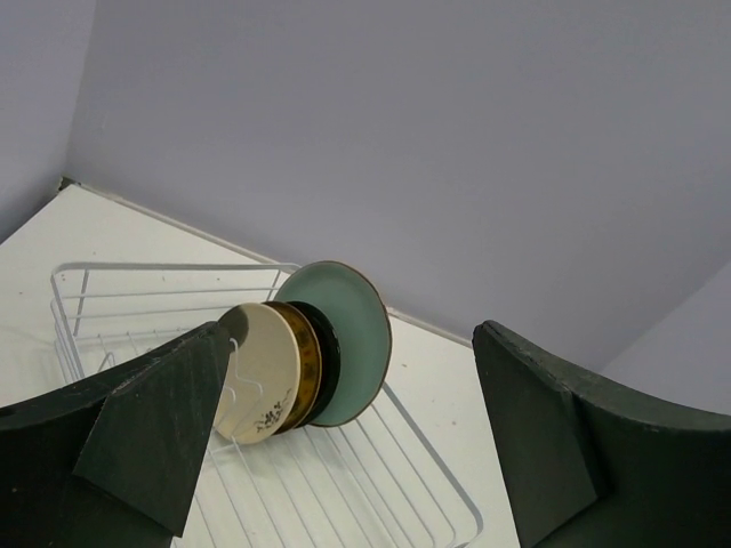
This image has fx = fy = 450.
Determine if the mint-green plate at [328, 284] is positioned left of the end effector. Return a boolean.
True

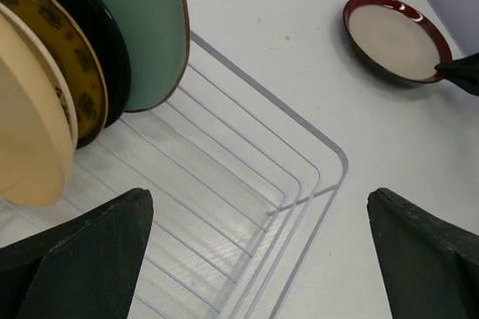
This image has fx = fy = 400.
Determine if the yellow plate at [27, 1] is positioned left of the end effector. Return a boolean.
True

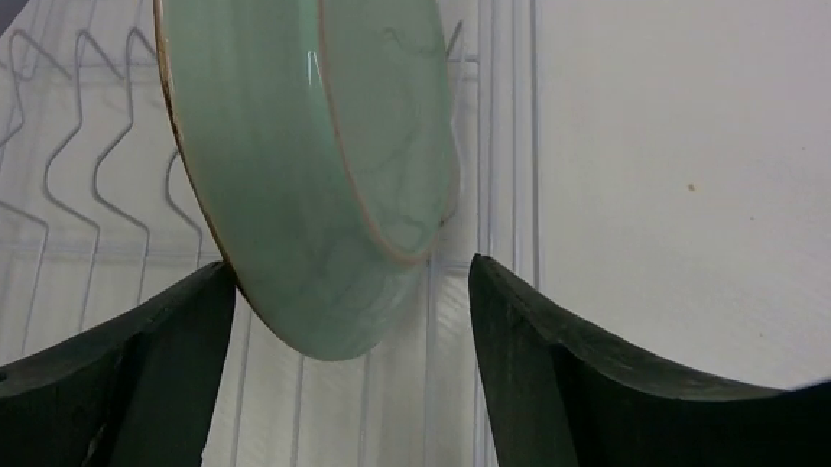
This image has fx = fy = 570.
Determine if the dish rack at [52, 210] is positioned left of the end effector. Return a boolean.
True

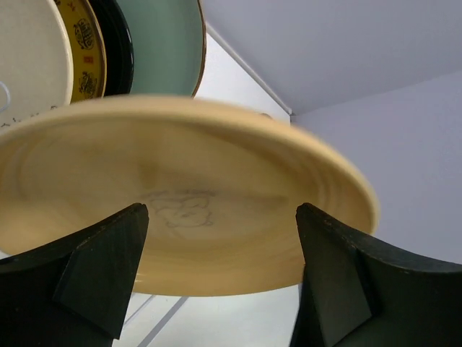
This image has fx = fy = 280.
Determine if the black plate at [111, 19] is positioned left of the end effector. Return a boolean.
True

